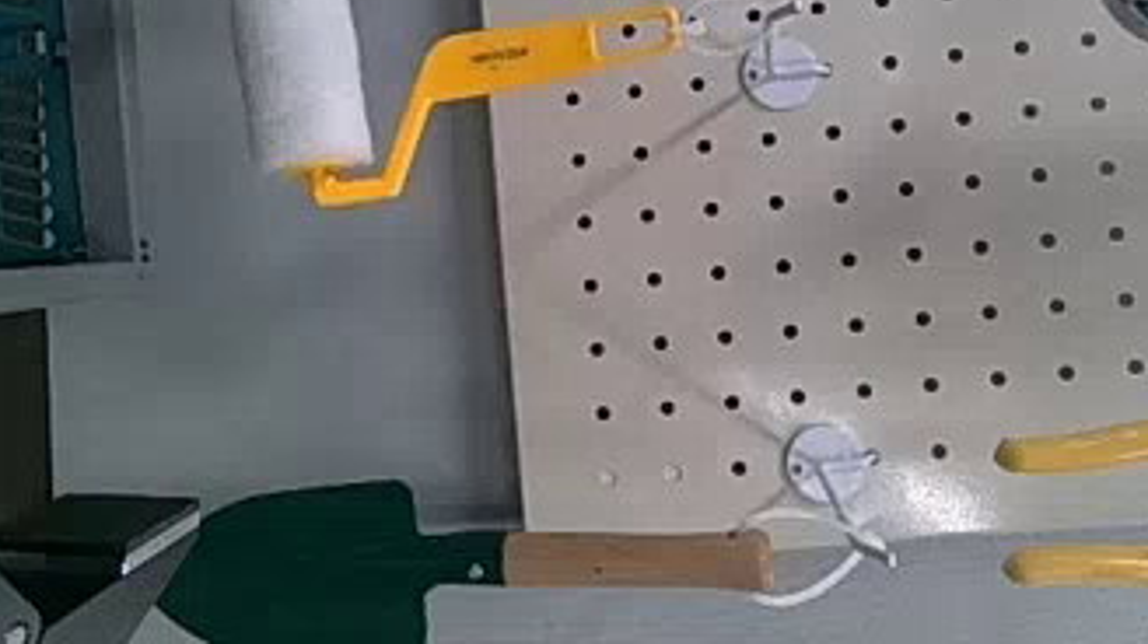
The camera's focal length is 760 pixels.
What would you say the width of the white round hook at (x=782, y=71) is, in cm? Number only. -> 3.5
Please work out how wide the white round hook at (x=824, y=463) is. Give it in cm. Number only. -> 3.6
